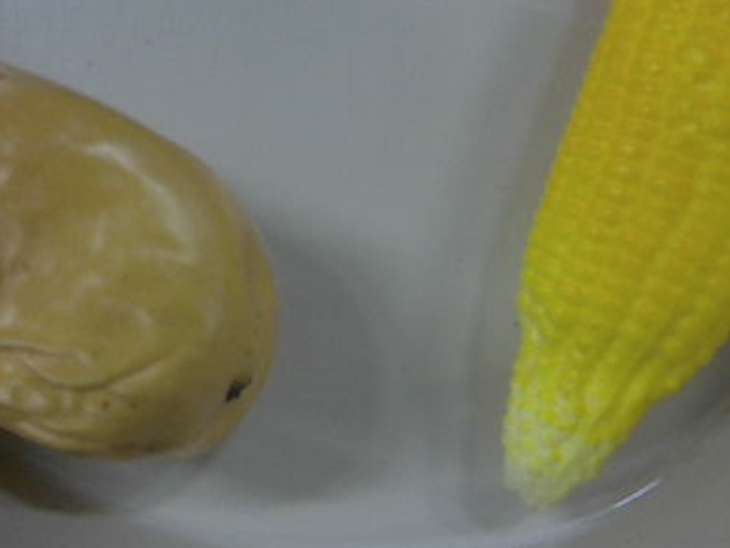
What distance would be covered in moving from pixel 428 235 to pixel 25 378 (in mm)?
90

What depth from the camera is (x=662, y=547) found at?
0.540ft

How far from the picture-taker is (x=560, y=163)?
166mm

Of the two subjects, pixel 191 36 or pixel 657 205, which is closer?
pixel 657 205

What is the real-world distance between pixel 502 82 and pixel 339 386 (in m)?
0.07

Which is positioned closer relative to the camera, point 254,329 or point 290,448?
point 254,329

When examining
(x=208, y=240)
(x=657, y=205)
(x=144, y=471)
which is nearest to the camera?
(x=208, y=240)

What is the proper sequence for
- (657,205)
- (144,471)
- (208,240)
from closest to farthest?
(208,240), (657,205), (144,471)

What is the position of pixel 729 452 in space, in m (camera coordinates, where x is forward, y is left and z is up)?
(0.181, -0.073, -0.036)

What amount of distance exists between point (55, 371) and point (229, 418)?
0.091 feet

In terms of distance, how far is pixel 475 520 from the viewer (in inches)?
7.28

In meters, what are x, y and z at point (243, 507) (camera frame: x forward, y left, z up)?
(0.184, 0.025, -0.048)

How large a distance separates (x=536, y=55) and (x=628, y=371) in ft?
0.24

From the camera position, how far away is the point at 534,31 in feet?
0.63

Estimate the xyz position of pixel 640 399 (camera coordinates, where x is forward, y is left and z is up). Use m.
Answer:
(0.164, -0.050, -0.023)

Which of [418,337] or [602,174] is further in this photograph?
[418,337]

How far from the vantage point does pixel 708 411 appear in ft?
0.62

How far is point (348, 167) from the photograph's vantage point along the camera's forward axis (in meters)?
0.19

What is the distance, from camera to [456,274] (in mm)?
189

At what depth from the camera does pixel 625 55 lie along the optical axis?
16.0 cm

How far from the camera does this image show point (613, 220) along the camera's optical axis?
0.16 metres

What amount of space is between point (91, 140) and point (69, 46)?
0.07 meters

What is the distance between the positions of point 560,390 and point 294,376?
0.06 meters
